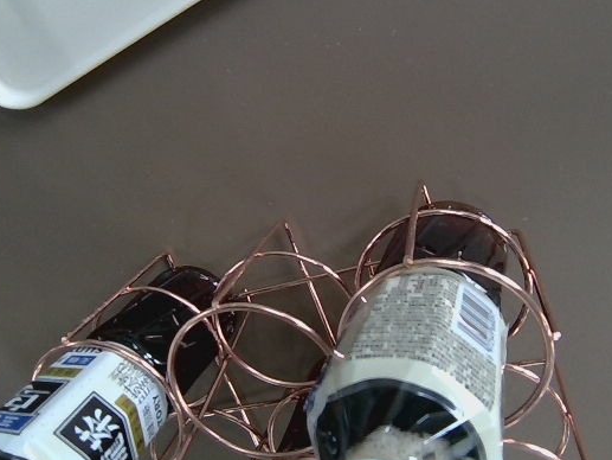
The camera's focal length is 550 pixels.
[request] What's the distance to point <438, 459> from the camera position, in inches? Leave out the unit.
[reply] 6.3
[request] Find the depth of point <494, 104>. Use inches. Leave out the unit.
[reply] 12.1
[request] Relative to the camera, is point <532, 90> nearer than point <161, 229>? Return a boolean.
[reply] true
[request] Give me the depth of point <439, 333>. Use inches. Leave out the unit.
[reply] 7.4
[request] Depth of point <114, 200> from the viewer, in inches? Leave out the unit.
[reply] 14.3
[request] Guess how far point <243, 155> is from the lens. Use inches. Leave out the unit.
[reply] 13.3
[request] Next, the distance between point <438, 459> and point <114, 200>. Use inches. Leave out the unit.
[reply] 10.8
